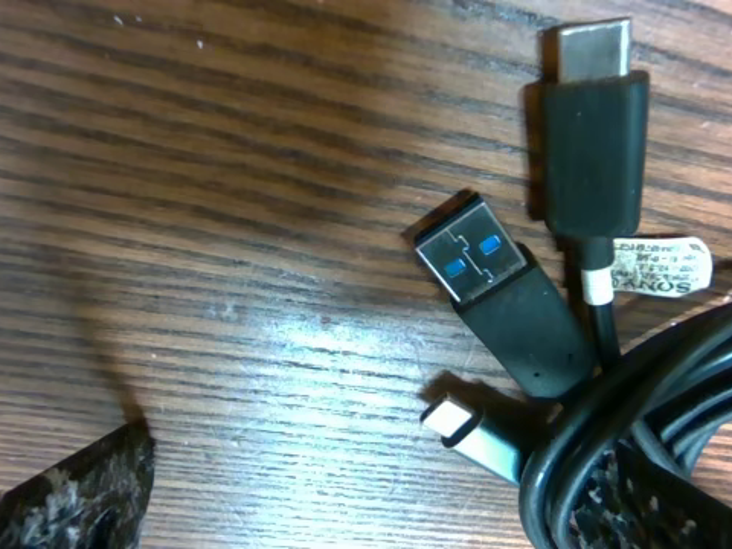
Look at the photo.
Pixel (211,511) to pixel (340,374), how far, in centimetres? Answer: 4.7 cm
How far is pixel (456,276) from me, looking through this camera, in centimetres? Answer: 7.8 cm
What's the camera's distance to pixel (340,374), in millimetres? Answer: 90 mm
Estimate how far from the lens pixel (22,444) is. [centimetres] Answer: 9.5 cm
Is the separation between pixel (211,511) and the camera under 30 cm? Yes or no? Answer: yes
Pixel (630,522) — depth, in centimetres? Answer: 7.4 cm
